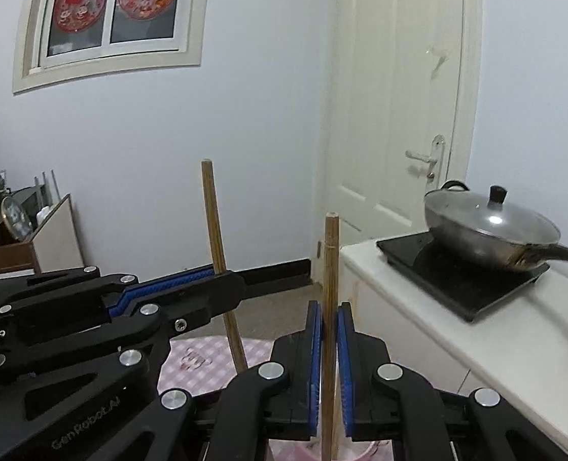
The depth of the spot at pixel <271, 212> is 1.8 m.
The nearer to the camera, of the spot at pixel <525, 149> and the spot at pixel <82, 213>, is the spot at pixel <525, 149>.
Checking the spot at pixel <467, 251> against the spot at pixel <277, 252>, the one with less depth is the spot at pixel <467, 251>.
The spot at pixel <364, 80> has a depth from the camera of 1.3 m.
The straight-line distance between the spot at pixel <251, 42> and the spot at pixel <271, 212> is 0.9 m.
